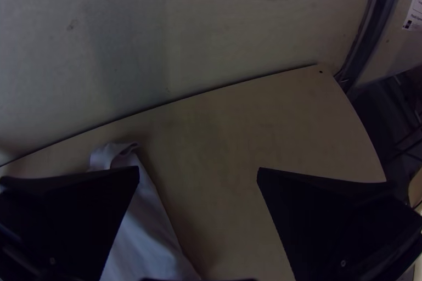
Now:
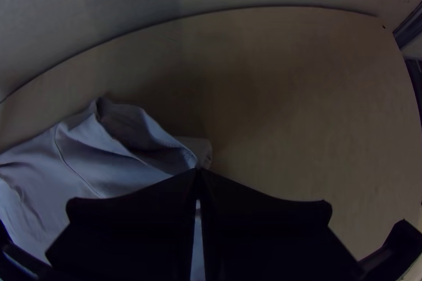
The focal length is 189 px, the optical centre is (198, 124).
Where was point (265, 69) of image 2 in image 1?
[205, 141]
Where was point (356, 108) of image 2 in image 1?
[287, 155]
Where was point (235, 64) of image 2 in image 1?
[184, 141]
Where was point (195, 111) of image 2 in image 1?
[159, 176]
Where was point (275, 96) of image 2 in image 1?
[213, 160]
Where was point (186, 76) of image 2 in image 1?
[152, 153]
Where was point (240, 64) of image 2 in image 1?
[187, 141]
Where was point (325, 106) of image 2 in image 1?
[256, 160]
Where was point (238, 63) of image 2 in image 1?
[187, 140]
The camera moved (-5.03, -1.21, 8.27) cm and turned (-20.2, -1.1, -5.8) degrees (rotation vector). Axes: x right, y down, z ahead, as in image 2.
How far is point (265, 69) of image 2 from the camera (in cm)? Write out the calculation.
Same point in image 1: (205, 141)
Lens distortion: too large to triangulate
Depth ≈ 17.8 cm
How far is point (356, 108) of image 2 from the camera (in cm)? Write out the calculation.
Same point in image 1: (287, 155)
Lens distortion: too large to triangulate
Depth ≈ 15.6 cm
